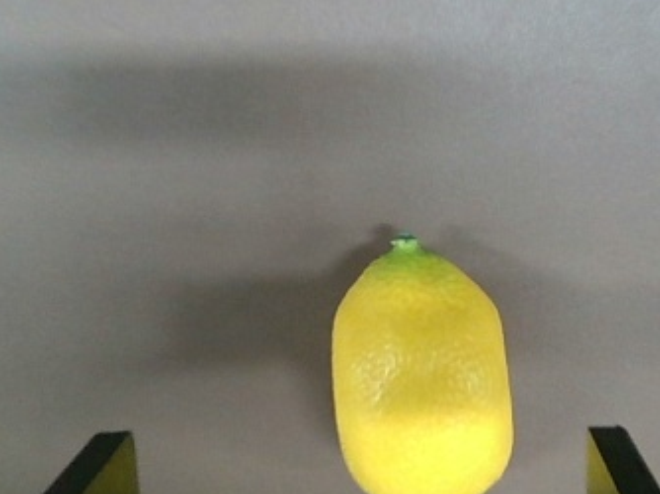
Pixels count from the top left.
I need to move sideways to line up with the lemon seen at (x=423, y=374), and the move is 1.4 cm right.
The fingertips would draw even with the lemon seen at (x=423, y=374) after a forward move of 5.2 cm.
